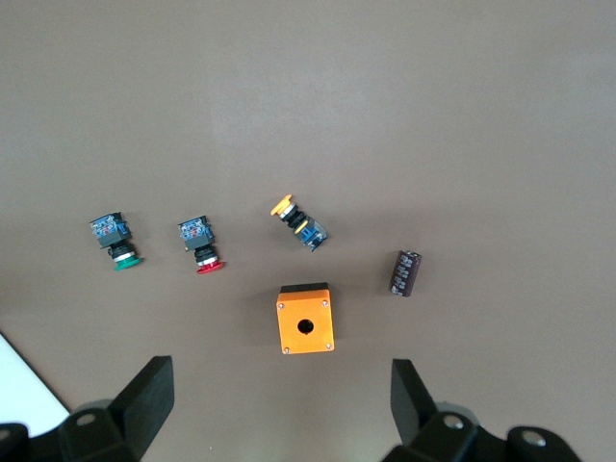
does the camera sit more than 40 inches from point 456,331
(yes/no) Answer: No
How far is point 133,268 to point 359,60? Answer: 17.2 inches
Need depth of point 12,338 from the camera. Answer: 23.0 inches
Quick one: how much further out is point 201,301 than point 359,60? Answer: 3.0 inches
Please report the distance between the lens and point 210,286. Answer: 22.0 inches
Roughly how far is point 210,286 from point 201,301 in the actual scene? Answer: 1.1 inches
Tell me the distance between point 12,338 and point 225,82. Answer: 20.5 inches
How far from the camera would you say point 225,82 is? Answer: 19.6 inches
